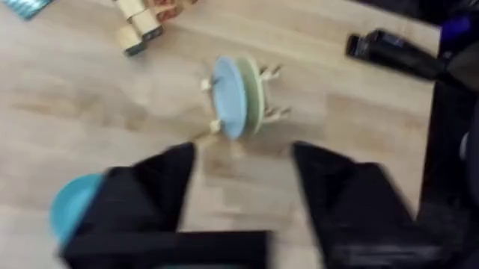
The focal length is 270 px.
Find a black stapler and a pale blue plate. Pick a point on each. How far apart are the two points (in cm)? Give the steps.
Black stapler: pixel (383, 48), depth ≈ 44.7 cm
Pale blue plate: pixel (228, 85), depth ≈ 37.5 cm
Gap across the image ≈ 26.0 cm
Depth gap = 44.7 - 37.5 = 7.2 cm
Straight-line distance = √(gap across the image² + depth gap²) = √(26.0² + 7.2²) = 27.0 cm
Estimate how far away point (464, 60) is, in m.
1.373
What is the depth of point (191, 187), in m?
0.423
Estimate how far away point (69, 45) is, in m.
0.402
